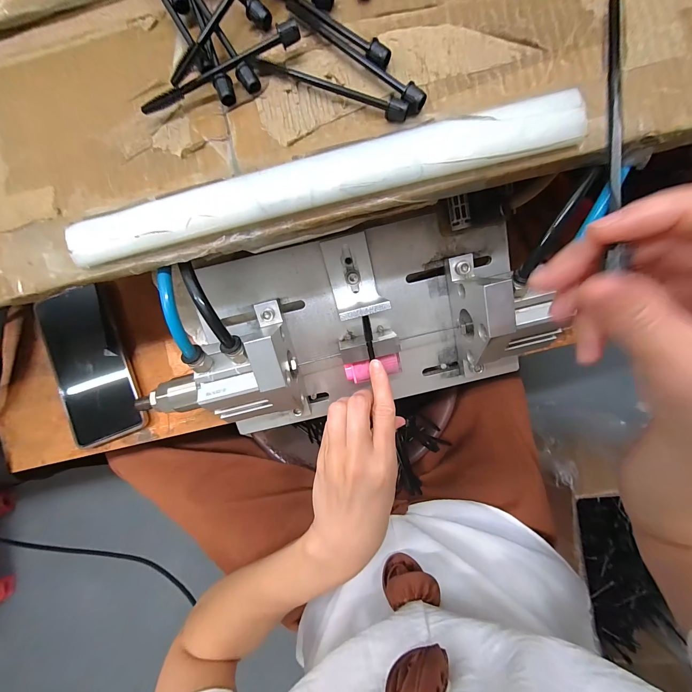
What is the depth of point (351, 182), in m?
0.163
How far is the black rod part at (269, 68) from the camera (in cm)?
17.5
